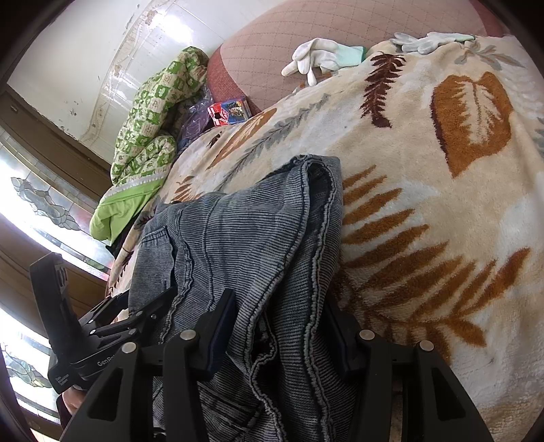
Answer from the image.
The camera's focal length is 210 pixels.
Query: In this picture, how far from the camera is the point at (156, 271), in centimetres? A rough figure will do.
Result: 19 centimetres.
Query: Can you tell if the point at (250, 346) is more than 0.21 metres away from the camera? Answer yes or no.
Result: No.
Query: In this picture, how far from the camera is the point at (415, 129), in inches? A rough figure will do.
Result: 5 inches.
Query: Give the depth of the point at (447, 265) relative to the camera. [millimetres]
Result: 82 millimetres.
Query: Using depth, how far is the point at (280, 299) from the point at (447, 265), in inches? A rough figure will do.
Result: 4 inches.
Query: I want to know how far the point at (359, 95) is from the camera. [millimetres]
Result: 189 millimetres.
